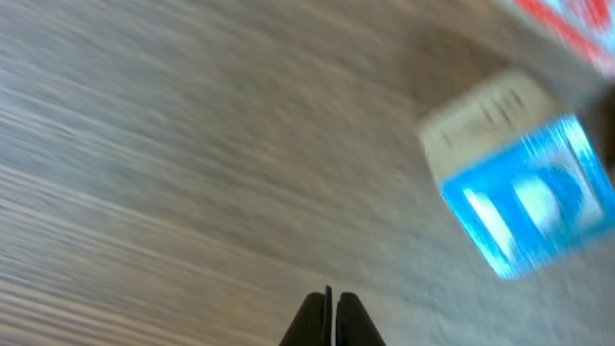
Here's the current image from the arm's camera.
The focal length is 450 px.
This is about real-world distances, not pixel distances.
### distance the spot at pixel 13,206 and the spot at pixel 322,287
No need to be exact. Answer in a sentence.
The Euclidean distance from the spot at pixel 13,206 to the spot at pixel 322,287 measures 98 millimeters.

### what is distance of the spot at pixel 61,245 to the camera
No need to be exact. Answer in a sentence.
By my estimate, the spot at pixel 61,245 is 146 millimeters from the camera.

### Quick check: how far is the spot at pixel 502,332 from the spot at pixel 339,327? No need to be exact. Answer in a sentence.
The Euclidean distance from the spot at pixel 502,332 to the spot at pixel 339,327 measures 100 millimeters.

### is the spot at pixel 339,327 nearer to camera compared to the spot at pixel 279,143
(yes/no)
Yes.

